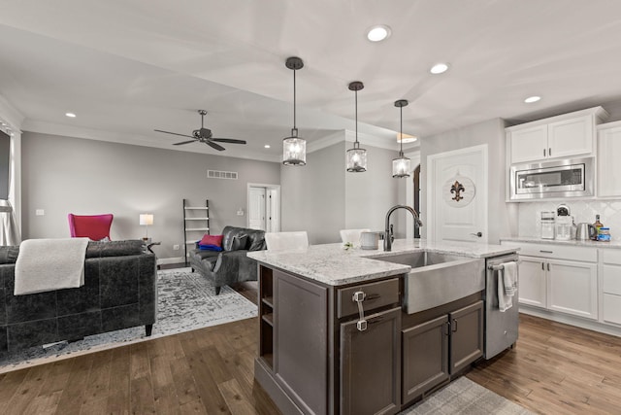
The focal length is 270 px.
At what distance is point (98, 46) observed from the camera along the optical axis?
199cm

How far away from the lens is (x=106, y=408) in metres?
1.70

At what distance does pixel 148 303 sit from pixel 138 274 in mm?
305

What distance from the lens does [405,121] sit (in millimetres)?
3693

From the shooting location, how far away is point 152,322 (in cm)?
260

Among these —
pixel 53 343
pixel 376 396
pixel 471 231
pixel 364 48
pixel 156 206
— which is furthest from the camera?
pixel 156 206

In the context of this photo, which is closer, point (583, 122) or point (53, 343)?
point (53, 343)

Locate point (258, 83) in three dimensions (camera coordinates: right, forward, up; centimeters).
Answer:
(-49, 259, 117)

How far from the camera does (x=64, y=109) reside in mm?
4539

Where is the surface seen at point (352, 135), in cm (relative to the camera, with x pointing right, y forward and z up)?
(87, 562, 148)

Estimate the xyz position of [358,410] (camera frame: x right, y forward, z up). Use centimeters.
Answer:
(24, 138, -102)

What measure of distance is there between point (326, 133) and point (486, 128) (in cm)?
299

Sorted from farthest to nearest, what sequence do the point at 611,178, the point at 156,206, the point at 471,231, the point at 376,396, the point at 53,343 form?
1. the point at 156,206
2. the point at 471,231
3. the point at 611,178
4. the point at 53,343
5. the point at 376,396

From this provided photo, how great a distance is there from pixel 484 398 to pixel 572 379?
0.81 m

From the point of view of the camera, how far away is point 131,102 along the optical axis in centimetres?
420

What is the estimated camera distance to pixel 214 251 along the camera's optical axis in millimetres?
4734

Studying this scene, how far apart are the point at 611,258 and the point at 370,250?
95.5 inches

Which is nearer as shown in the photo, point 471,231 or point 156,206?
point 471,231

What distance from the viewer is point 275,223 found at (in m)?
8.13

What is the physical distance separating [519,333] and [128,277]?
150 inches

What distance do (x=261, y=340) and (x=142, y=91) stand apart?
3.74 meters

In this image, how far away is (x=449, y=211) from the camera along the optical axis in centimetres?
407

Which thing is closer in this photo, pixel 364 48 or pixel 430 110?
pixel 364 48
